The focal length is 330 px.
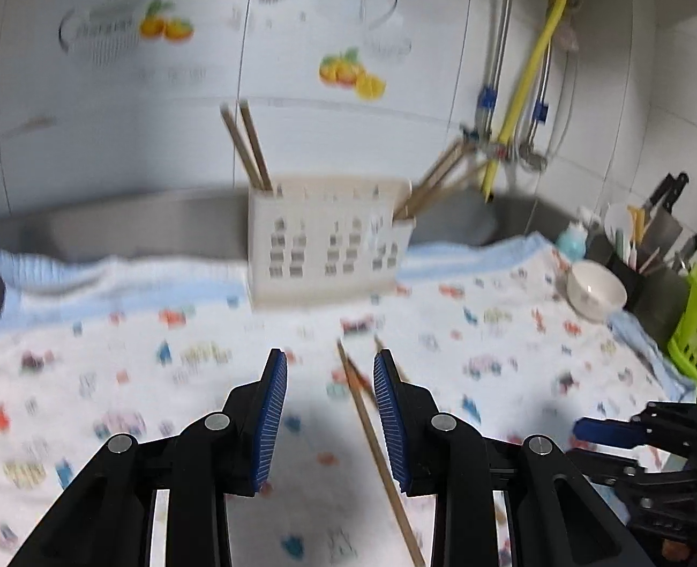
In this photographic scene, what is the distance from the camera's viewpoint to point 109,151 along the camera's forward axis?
0.292 meters

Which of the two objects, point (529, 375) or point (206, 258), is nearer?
point (529, 375)

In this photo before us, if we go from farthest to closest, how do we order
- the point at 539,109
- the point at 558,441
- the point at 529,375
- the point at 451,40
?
the point at 539,109
the point at 451,40
the point at 529,375
the point at 558,441

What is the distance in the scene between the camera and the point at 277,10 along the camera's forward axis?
0.283m

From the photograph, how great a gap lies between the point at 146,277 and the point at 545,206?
2.493 feet

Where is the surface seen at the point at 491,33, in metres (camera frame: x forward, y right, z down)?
(0.400, 0.250, -0.416)

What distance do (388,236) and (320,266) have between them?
0.086 m

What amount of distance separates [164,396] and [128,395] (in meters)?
0.037

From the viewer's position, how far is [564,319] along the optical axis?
45.4 cm

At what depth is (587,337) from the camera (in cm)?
42.4

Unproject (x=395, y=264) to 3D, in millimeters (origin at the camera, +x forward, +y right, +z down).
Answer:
(417, 60, -24)

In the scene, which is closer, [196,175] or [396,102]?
[196,175]

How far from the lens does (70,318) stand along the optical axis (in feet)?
0.941

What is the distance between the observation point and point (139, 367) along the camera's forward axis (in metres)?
0.266

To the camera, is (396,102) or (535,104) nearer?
(396,102)

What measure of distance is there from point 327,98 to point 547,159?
539 millimetres

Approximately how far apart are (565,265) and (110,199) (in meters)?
0.731

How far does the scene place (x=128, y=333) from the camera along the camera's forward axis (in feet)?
0.971

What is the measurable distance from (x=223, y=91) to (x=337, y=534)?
44.6 centimetres

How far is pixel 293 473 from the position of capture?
221 mm

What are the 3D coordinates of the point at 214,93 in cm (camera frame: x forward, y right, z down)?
(31.5, -15.3, -22.1)

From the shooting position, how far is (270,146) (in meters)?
0.385

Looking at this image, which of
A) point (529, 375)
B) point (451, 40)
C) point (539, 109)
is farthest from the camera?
point (539, 109)
